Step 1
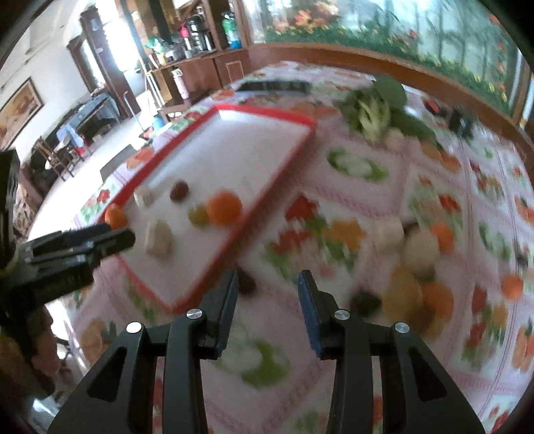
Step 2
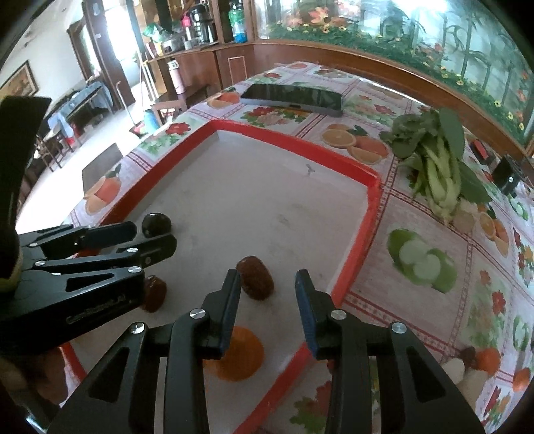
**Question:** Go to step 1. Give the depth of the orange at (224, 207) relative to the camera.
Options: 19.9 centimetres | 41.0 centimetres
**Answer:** 19.9 centimetres

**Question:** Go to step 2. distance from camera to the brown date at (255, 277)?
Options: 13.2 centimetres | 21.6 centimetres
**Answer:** 13.2 centimetres

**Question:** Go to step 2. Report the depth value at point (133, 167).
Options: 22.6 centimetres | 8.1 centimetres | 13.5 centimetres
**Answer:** 22.6 centimetres

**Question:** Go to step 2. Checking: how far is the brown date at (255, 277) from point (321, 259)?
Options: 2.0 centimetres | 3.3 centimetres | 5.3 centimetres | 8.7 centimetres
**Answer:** 5.3 centimetres

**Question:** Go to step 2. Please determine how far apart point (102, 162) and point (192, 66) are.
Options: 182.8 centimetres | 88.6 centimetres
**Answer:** 88.6 centimetres

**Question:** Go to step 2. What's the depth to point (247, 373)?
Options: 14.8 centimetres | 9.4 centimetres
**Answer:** 9.4 centimetres

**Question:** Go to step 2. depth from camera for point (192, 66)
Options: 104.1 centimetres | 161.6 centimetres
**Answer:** 104.1 centimetres

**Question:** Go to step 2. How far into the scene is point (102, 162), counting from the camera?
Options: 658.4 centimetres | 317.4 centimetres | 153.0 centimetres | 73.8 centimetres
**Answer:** 73.8 centimetres

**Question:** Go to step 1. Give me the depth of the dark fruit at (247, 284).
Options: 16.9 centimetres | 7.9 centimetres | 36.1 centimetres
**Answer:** 16.9 centimetres

